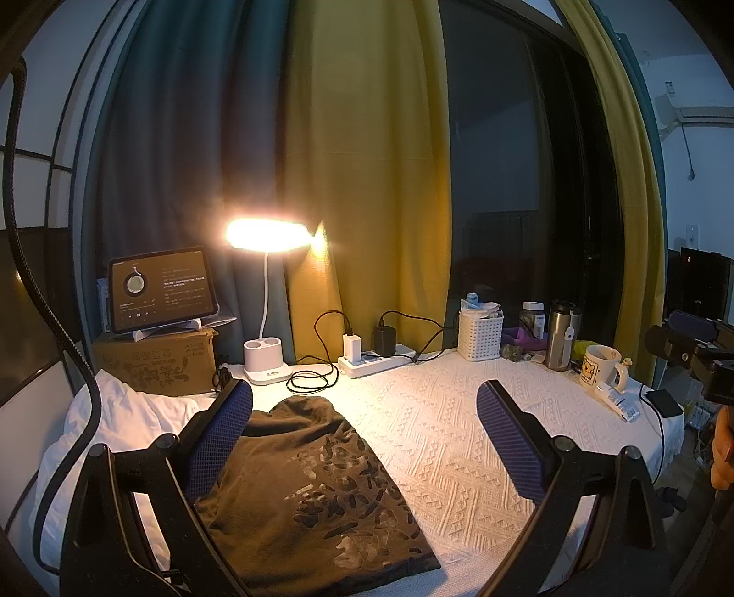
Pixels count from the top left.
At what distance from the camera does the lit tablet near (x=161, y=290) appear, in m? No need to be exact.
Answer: 0.48 m
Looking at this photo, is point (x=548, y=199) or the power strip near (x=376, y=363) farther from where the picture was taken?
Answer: point (x=548, y=199)
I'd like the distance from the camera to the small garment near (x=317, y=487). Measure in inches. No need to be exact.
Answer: 11 in
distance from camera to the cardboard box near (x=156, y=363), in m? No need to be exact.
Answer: 0.43 m
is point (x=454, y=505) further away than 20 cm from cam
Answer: yes
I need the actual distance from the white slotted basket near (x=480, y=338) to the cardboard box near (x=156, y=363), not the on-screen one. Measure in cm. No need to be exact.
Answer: 74 cm
